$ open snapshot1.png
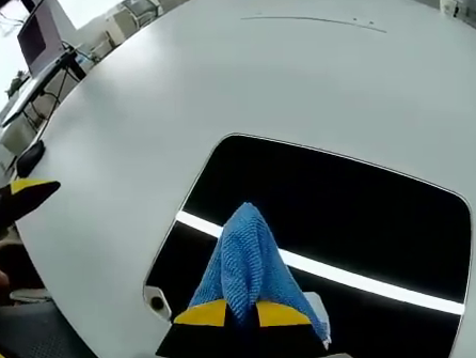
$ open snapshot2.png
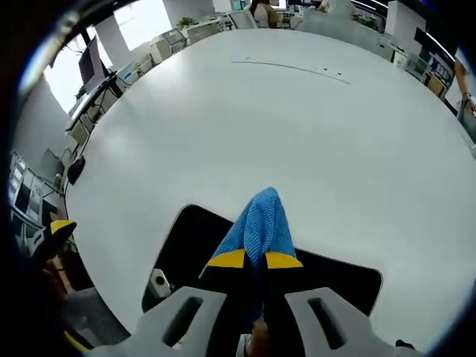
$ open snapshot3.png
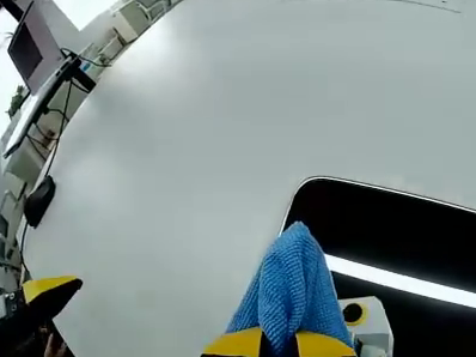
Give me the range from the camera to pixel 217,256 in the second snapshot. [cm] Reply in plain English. Roughly 9.1 cm from the viewpoint.
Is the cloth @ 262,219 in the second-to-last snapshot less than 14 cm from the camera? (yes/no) yes
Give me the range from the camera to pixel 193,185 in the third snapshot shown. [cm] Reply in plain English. I'd say 20.4 cm.
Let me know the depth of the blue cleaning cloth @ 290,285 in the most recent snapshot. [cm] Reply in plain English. Somewhere near 9.8 cm.
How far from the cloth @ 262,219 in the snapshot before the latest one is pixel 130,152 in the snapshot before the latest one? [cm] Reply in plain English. I'd say 25.8 cm.
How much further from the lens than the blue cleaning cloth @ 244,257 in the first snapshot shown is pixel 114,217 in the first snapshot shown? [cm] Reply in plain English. Pixel 114,217 in the first snapshot shown is 8.4 cm farther back.
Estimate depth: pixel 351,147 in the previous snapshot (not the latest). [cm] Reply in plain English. Roughly 16.6 cm from the viewpoint.
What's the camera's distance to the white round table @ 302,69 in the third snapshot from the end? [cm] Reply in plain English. Roughly 24.3 cm.
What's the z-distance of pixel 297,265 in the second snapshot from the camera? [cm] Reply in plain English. It's 8.1 cm away.
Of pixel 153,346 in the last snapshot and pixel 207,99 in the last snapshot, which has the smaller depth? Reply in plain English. Pretty sure it's pixel 153,346 in the last snapshot.
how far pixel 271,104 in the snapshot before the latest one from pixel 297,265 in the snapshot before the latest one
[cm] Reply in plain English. 21.9 cm or so.
